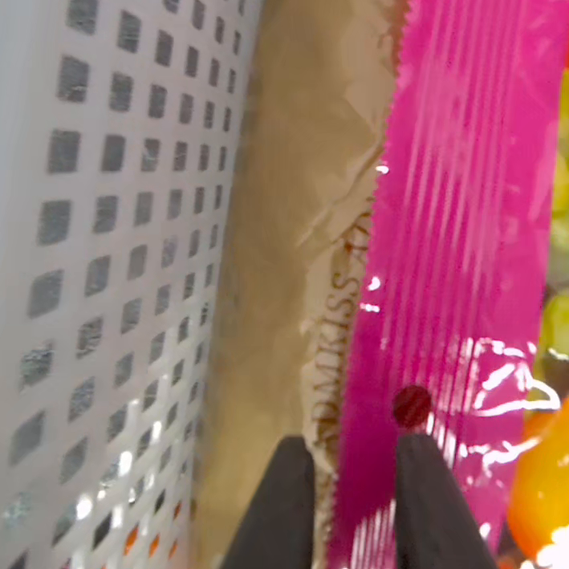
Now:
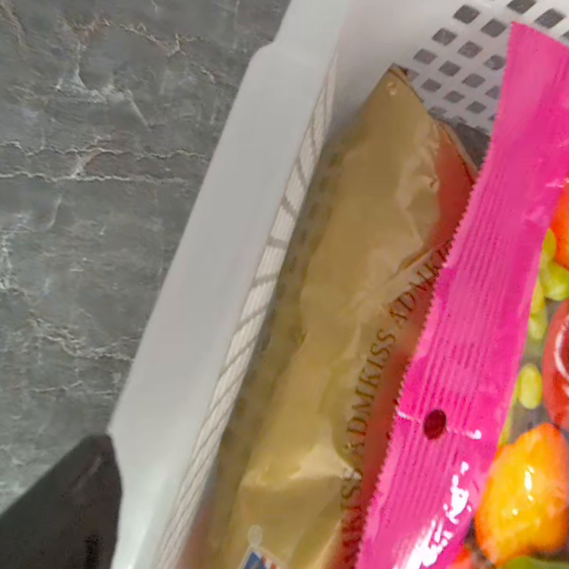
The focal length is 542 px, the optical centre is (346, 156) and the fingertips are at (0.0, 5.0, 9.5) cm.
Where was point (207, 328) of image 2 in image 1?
out of view
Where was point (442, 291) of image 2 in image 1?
[394, 208]
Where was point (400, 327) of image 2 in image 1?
[362, 265]
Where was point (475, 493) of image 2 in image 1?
[502, 491]
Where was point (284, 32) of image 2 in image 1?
out of view
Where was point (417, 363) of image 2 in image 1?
[373, 326]
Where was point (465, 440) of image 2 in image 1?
[470, 421]
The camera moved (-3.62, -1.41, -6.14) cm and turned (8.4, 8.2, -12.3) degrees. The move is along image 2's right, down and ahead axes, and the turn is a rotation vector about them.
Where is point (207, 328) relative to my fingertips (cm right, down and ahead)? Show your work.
Match in image 1: out of view, so can't triangulate
Depth ≈ 11.9 cm
Right of the camera ≈ -3.0 cm
Down from the camera ≈ 3.5 cm
Offset = (right, down, depth) − fingertips = (-3.0, 3.5, 11.9) − (0.0, 5.0, 9.5) = (-3.0, -1.5, 2.4) cm
Would closing now pinch that exact spot? no
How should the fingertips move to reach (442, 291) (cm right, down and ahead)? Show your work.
Match in image 1: (394, 208)
Lens distortion: small
Corrected for the turn = (394, 208) rotated by (-8.4, -8.2, 12.3) degrees = (296, 290)
Disparity in x = 296 − 442 = -146 px
Pixels from centre = 296 − 346 = -50 px
Depth = (focal length × move right − pixels from centre × move ahead) ÷ disparity = (542 × (-3.62) − (-50) × (-6.14)) ÷ (-146) = (-1962.04 − 307) ÷ (-146) = -2269.04 ÷ (-146) = 15.5 cm
Right of the camera ≈ 2.8 cm
Down from the camera ≈ 3.6 cm
Offset = (right, down, depth) − fingertips = (2.8, 3.6, 15.5) − (0.0, 5.0, 9.5) = (2.8, -1.4, 6.0) cm
Would closing now pinch that exact spot? no
